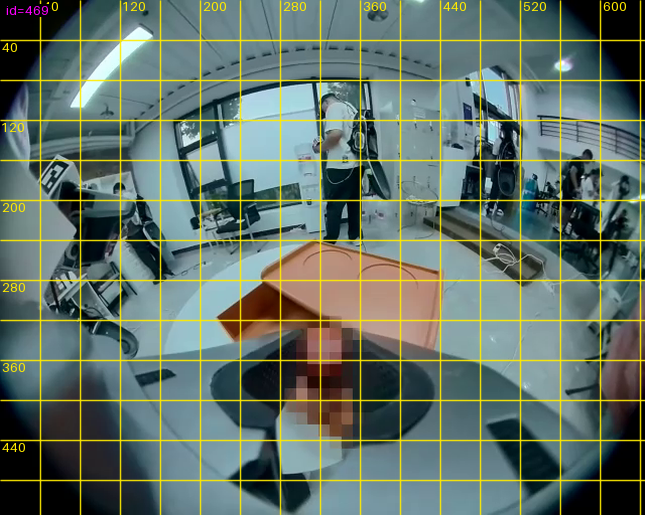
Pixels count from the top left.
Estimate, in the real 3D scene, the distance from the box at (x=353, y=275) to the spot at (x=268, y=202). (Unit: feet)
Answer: The distance is about 9.8ft.
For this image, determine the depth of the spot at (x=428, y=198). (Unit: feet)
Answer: The camera is 6.9ft from the spot at (x=428, y=198).
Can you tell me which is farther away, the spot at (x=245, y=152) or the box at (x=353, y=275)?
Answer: The spot at (x=245, y=152) is the more distant one.
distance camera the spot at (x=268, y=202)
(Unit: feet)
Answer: Its depth is about 9.1ft.
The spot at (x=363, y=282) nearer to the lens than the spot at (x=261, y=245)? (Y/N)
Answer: Y
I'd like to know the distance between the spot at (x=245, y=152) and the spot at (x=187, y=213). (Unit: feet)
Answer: approx 5.4ft
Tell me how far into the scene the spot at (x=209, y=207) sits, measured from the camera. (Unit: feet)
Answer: It's 8.7ft away.
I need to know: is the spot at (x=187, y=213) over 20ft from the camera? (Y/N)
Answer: N
